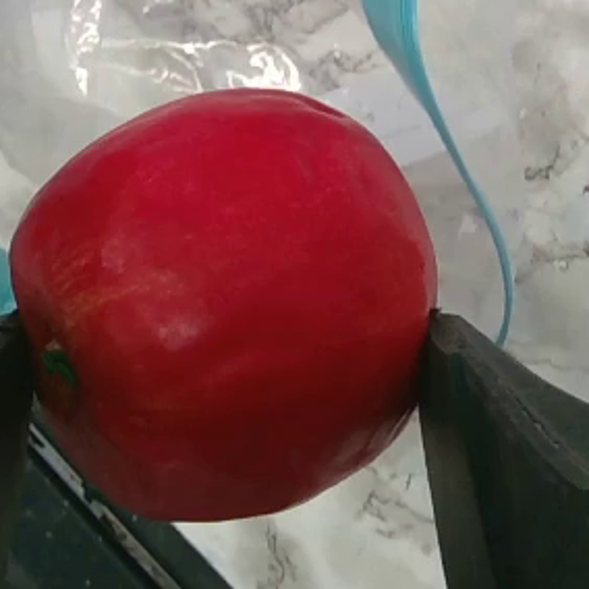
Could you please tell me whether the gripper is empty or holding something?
The gripper is holding something between its two jaws.
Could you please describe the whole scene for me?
A red apple is held between two dark gripper jaws. Behind it are some clear plastic and a light-blue strip, over a pale surface with grey marbling. A dark object is partly visible at the lower left.
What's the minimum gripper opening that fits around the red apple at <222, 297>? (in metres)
0.066 meters
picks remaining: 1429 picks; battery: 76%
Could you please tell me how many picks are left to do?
1429 picks
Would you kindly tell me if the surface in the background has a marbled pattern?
Yes, it does.
